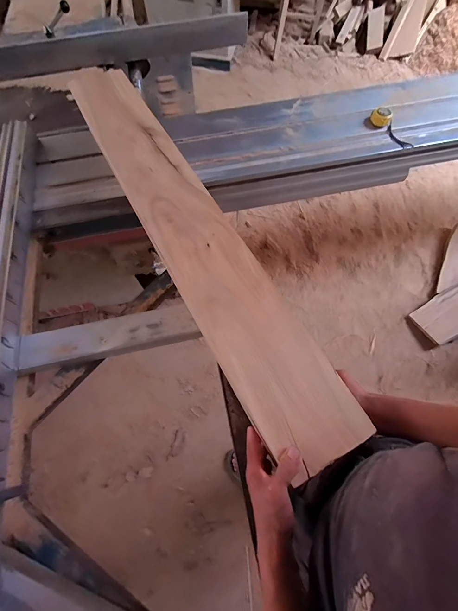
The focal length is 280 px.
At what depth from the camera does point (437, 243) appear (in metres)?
1.683

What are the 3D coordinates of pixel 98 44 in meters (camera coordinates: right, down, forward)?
(-0.480, -0.961, 1.040)

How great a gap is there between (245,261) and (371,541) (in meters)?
0.416

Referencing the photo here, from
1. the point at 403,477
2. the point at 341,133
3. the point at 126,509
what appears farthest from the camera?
the point at 126,509

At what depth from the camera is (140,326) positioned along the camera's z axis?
0.646 m

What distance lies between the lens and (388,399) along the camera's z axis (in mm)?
469

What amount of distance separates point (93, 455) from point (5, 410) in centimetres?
95.0

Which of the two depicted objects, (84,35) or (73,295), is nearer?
(84,35)

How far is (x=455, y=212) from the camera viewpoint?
1764mm

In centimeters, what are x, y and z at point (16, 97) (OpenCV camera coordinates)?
(-73.4, -71.8, 97.6)

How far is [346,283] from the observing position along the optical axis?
1.641 m

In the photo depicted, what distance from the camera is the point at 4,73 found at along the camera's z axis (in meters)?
1.039

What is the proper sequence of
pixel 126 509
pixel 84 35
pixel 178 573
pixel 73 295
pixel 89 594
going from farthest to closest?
pixel 73 295, pixel 126 509, pixel 178 573, pixel 84 35, pixel 89 594

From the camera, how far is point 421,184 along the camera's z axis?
184.0cm

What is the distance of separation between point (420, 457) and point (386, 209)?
1784 millimetres

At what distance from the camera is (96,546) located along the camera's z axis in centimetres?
122.8

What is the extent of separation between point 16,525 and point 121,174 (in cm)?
75.5

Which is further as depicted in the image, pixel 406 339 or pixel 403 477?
pixel 406 339

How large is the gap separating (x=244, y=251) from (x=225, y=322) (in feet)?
0.481

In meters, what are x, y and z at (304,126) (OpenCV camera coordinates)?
(0.242, -0.570, 0.902)

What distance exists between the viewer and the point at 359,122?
901mm

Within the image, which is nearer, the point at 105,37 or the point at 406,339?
the point at 105,37

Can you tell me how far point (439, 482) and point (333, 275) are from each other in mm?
1480
